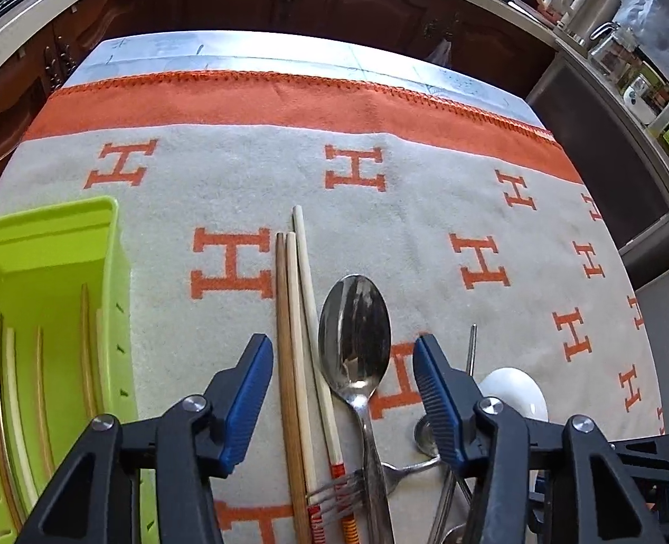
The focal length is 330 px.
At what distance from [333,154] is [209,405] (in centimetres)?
20.5

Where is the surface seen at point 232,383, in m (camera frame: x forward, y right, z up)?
(0.087, -0.029, -0.032)

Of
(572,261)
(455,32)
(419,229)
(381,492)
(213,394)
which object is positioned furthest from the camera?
(455,32)

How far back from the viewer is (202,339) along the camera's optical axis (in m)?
0.155

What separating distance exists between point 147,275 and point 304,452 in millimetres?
125

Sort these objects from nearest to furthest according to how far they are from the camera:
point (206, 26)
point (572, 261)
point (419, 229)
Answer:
point (419, 229)
point (572, 261)
point (206, 26)

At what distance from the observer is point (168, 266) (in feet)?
0.544

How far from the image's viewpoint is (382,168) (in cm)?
23.9

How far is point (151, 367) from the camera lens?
5.53 inches

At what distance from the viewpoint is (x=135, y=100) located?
0.706 feet

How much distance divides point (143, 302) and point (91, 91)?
0.770 feet

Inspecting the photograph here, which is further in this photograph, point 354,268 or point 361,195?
point 361,195

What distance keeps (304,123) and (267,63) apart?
0.364ft

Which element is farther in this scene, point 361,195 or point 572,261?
point 572,261

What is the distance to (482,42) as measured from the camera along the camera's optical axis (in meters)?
0.658

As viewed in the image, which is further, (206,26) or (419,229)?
(206,26)

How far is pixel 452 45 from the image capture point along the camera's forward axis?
0.676 meters

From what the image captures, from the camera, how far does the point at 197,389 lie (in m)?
0.143

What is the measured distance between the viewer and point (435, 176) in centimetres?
25.4

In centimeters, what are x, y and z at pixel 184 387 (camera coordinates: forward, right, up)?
(14.1, -7.4, -5.7)

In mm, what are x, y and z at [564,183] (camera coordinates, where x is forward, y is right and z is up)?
(330, 296, 112)

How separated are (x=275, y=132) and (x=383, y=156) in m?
0.087

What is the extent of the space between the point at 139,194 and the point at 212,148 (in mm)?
63
